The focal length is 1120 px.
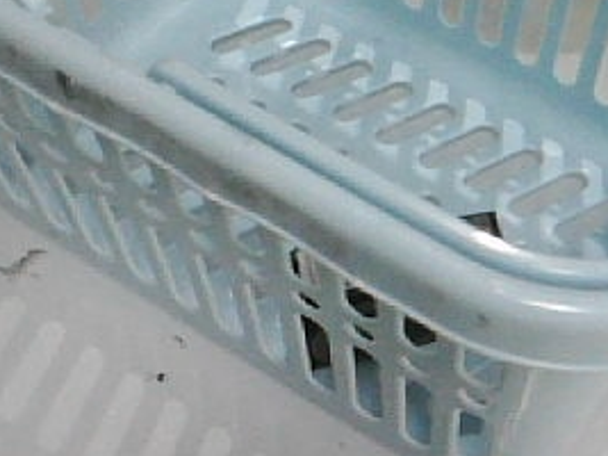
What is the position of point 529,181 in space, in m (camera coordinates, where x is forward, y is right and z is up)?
(0.462, 0.094, 0.020)

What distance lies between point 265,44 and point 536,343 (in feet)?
1.017

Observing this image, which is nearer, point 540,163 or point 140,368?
point 140,368

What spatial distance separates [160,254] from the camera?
1.268 feet

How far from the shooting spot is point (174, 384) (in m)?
0.420

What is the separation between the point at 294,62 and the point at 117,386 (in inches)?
6.55

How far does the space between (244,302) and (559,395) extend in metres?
0.119

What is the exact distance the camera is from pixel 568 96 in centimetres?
46.3

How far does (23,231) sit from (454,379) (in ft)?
0.713

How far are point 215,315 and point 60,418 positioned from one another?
0.220 ft

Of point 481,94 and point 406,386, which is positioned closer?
point 406,386

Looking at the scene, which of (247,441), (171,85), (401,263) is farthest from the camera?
(247,441)

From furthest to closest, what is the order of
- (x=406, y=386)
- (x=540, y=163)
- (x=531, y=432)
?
(x=540, y=163) > (x=406, y=386) > (x=531, y=432)

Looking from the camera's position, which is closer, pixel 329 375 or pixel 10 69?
pixel 10 69

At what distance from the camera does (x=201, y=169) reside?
252 mm

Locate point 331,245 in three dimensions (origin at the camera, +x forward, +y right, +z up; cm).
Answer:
(24.0, 0.6, -0.4)

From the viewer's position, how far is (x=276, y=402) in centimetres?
41.3

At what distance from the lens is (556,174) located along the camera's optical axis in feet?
1.520

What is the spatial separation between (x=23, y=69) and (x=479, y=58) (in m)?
0.256

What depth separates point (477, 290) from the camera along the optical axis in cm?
22.1

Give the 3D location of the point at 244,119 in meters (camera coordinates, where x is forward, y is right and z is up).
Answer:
(0.248, -0.013, 0.023)

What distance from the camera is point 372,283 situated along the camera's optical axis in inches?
9.44

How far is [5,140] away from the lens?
39.1cm
